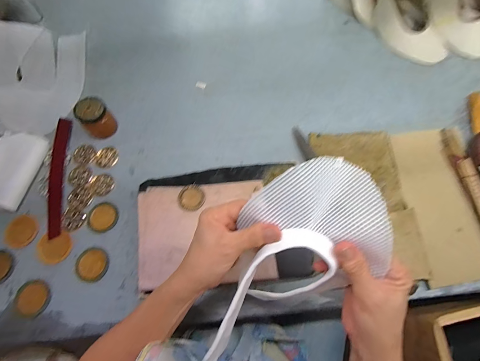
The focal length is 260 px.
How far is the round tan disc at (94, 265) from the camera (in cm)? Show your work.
Endpoints: (92, 247), (92, 282)
True size ≈ 6.2 cm
Size in pixels = 282 - 247 = 35 px
Distance from the camera = focal length * true size / size in pixels = 260 * 6.2 / 35 = 46.1 cm
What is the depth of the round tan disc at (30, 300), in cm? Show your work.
Endpoints: (32, 280), (32, 317)
True size ≈ 6.3 cm
Size in pixels = 317 - 280 = 37 px
Distance from the camera = focal length * true size / size in pixels = 260 * 6.3 / 37 = 44.3 cm
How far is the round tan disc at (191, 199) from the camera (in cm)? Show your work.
Endpoints: (177, 198), (205, 198)
True size ≈ 4.9 cm
Size in pixels = 205 - 177 = 28 px
Distance from the camera = focal length * true size / size in pixels = 260 * 4.9 / 28 = 45.5 cm
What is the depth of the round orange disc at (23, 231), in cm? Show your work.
Endpoints: (4, 231), (38, 231)
True size ≈ 6.3 cm
Size in pixels = 38 - 4 = 34 px
Distance from the camera = focal length * true size / size in pixels = 260 * 6.3 / 34 = 48.2 cm
